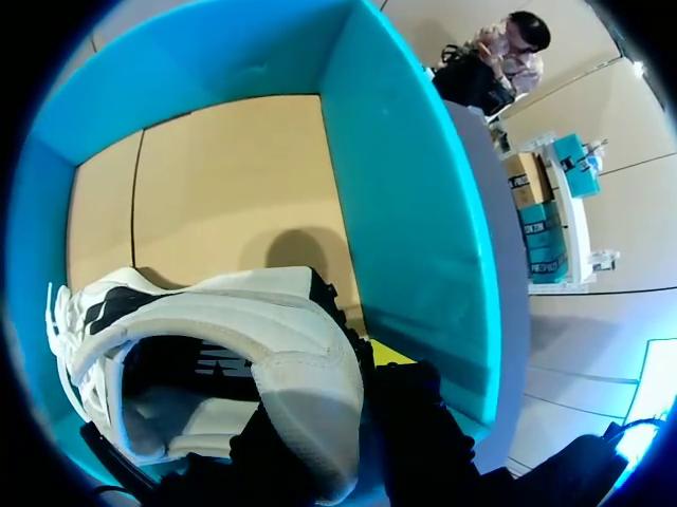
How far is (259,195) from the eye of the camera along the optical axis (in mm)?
175

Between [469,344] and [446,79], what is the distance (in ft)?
4.129

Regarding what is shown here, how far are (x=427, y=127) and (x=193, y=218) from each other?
0.615 ft

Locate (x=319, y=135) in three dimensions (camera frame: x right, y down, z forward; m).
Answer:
(-0.033, -0.124, 0.197)

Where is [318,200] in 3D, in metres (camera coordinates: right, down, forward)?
(-0.031, -0.053, 0.193)

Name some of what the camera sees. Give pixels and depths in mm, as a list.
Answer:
- box wall (414, 210): 106 mm

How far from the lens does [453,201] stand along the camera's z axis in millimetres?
80

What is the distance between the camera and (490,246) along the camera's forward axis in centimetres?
7.4

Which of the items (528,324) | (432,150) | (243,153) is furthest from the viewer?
(528,324)

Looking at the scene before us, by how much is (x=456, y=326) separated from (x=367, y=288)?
95 millimetres

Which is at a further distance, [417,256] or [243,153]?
[243,153]

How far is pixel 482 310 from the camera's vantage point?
74 millimetres

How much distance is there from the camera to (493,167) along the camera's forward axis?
300mm

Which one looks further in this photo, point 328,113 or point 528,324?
point 528,324

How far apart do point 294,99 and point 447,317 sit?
246 mm

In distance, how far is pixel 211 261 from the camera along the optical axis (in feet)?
0.520

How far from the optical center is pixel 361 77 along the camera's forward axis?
0.115 metres

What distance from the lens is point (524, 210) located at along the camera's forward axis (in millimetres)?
912
